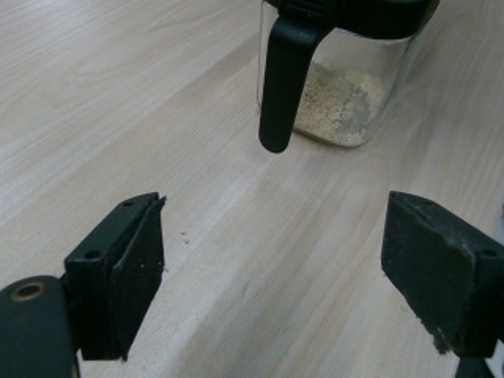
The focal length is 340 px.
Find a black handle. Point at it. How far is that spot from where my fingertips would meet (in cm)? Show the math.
Where the fingertips would meet: at (276, 211), depth ≈ 11.4 cm
Black handle: at (296, 35), depth ≈ 12.7 cm
Forward = object depth - fingertip depth = 12.7 - 11.4 = 1.3 cm
Right of the fingertips ≈ 0.9 cm
Down from the fingertips ≈ -6.5 cm
Total distance = √(forward² + right² + down²) = √(1.3² + 0.9² + (-6.5)²) = 6.7 cm
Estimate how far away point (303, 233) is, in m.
0.16
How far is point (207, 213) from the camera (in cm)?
16.5
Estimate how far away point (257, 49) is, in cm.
25.2
